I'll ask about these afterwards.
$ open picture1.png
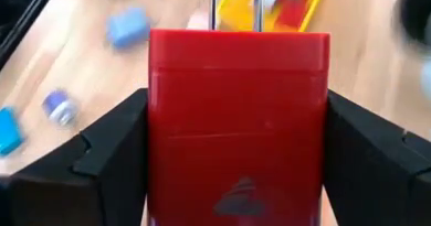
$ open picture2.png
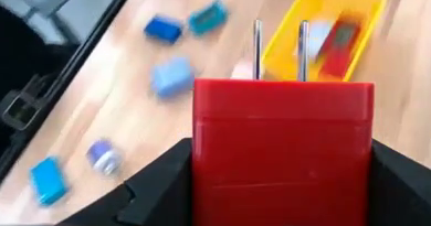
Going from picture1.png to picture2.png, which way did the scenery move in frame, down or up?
down
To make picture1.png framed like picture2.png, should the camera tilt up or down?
up
